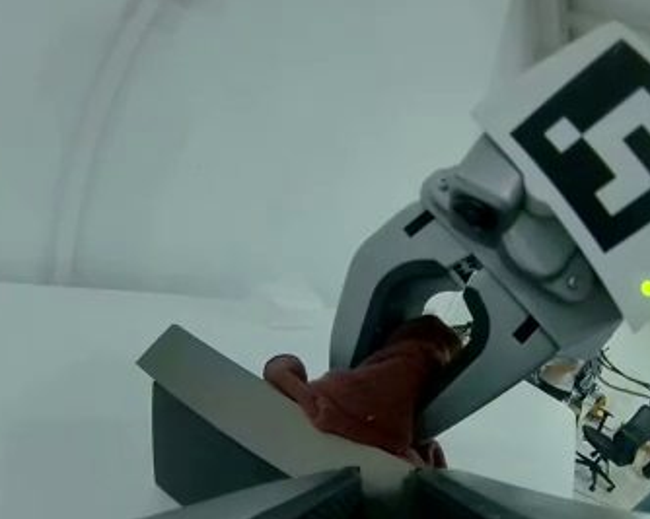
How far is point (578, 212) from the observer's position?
0.07 metres

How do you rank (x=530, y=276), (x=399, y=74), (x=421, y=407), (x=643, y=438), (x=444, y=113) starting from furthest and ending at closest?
(x=643, y=438) → (x=444, y=113) → (x=399, y=74) → (x=421, y=407) → (x=530, y=276)

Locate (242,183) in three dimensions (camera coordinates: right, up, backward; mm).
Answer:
(-153, 142, -559)

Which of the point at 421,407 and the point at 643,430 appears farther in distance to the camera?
the point at 643,430

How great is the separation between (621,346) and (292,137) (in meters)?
4.74

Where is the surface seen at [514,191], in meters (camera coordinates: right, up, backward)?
(0.058, 0.024, -0.083)

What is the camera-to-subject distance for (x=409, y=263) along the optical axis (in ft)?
0.42

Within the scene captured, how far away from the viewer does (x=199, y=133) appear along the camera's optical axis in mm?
475

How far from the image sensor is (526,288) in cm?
9.6

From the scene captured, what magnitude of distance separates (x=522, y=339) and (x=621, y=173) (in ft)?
0.23

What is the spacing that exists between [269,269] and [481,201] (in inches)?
23.69

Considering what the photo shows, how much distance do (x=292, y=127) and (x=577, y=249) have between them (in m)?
0.59

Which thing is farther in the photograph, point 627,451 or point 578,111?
point 627,451

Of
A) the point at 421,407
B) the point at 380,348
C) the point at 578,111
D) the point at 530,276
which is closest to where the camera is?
the point at 578,111

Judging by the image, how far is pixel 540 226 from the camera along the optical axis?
0.09 m

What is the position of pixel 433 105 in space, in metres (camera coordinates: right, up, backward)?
(0.318, 0.501, -0.877)

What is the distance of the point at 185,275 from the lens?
532mm

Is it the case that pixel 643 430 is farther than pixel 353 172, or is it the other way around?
pixel 643 430

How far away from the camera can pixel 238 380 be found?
124mm

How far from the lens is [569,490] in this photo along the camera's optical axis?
210 millimetres

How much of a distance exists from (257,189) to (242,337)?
0.988 feet

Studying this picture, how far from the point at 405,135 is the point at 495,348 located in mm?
857

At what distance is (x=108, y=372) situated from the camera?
24.1cm
